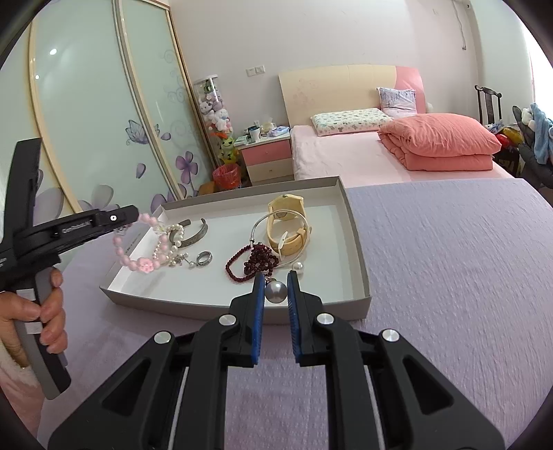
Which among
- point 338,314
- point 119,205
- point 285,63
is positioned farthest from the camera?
point 285,63

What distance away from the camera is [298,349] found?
0.07 meters

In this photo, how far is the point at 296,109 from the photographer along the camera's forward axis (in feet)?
5.96

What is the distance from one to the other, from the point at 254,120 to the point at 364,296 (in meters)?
2.14

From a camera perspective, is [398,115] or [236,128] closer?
[398,115]

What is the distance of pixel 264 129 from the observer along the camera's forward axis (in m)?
1.88

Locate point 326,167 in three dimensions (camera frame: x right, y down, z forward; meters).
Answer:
(0.276, -0.310, 1.107)

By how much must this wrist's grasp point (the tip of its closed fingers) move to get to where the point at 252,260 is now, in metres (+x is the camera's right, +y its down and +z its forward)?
(-0.027, 0.003, 0.106)

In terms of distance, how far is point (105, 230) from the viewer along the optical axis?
15.5 cm

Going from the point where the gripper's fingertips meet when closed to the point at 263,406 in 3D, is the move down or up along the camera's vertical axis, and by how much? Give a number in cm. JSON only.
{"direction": "down", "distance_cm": 10.2}

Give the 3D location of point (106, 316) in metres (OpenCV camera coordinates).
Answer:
(-0.243, 0.131, 0.212)

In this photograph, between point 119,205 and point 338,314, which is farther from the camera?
point 119,205

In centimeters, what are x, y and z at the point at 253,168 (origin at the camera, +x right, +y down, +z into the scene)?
(-21.2, -52.6, 193.4)

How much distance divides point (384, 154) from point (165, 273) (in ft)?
4.16

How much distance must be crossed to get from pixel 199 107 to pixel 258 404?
218.8 cm

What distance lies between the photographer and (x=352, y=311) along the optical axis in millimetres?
151

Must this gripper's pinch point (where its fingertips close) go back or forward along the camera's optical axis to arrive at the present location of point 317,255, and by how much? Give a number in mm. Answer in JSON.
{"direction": "forward", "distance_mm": 103}

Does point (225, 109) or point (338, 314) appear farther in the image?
point (225, 109)

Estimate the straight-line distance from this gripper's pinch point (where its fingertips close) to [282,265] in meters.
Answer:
0.10

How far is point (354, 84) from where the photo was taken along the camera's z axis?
1609 millimetres

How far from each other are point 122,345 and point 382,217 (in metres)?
0.37

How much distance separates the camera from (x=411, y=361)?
52 millimetres

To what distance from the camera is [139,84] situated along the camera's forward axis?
1029 millimetres

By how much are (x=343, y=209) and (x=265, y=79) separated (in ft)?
6.59

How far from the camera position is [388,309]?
16.1 cm

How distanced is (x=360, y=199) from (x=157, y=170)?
1.45m

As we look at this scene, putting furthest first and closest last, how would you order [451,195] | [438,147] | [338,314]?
1. [438,147]
2. [451,195]
3. [338,314]
